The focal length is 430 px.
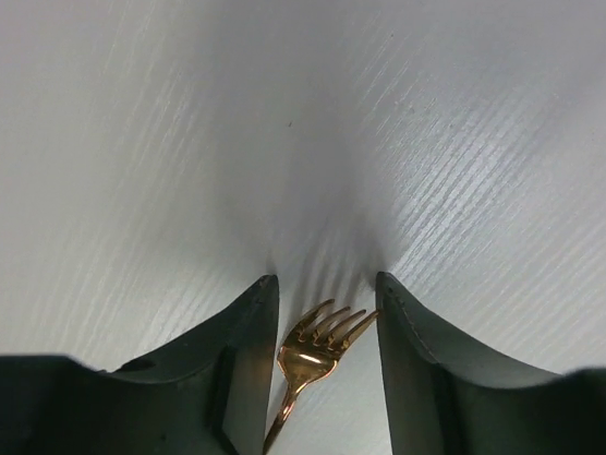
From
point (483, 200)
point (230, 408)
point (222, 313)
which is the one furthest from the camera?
point (483, 200)

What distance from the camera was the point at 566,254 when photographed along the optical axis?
136mm

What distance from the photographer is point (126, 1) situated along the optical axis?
0.108 meters

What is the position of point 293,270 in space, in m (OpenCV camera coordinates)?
(-0.003, 0.014, 0.144)

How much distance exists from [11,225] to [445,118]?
0.139 m

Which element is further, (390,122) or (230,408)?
(390,122)

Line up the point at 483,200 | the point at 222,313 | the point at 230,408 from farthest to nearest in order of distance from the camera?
the point at 483,200, the point at 222,313, the point at 230,408

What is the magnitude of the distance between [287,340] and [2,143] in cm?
10.9

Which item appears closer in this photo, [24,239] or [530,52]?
[530,52]

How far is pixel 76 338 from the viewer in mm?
164

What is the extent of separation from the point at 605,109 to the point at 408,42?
59 mm

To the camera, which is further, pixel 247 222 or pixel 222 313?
pixel 247 222

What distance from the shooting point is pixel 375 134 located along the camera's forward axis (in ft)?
0.393

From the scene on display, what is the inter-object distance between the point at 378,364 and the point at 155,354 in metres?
0.104

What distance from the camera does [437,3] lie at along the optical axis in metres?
0.103

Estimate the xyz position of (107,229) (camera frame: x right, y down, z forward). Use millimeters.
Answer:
(-63, 1, 140)

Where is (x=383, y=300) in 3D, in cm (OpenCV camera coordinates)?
(2.3, 2.1, 11.9)

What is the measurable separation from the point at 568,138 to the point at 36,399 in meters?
0.133

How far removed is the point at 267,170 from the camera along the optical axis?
12.7 centimetres

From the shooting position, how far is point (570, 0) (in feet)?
0.330

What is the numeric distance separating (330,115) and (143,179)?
2.35 inches

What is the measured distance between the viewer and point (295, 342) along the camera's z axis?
157 mm

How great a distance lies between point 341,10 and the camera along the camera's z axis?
10.5cm
